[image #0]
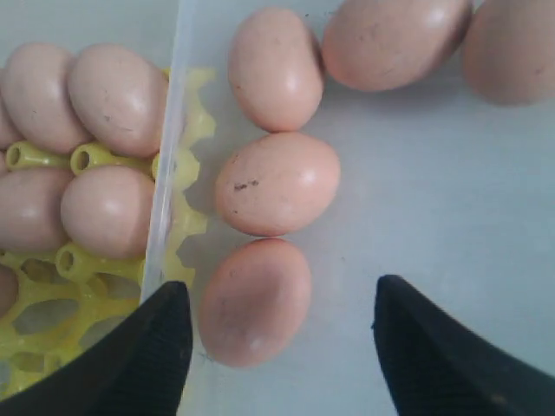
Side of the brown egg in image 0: left.
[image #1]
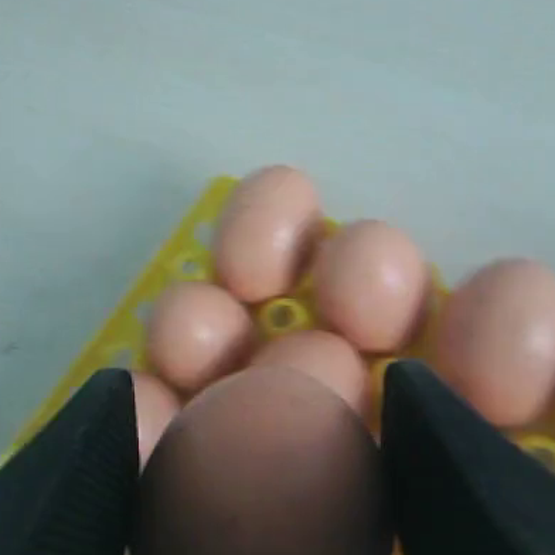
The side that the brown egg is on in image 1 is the right.
